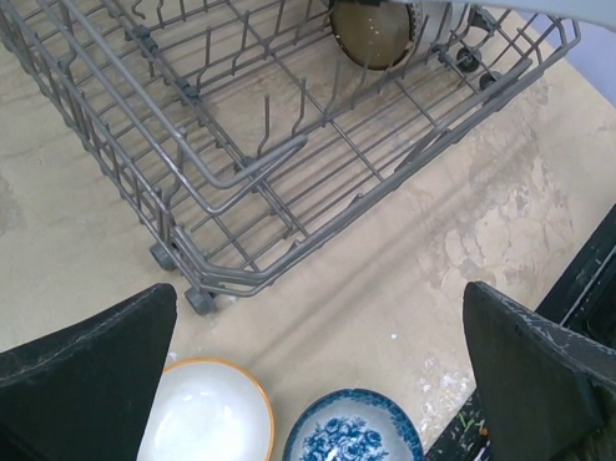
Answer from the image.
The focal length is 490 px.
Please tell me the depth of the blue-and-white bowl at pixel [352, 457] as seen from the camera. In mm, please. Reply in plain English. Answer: The depth of the blue-and-white bowl at pixel [352, 457] is 432 mm.
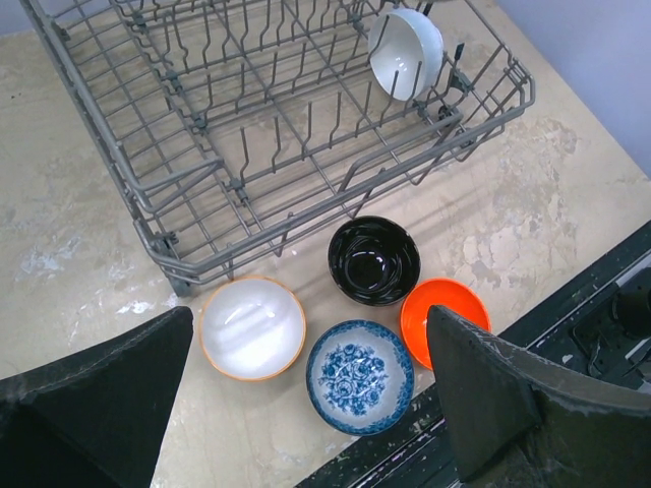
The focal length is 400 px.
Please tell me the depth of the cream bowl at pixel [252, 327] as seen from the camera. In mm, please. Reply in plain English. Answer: The depth of the cream bowl at pixel [252, 327] is 456 mm.
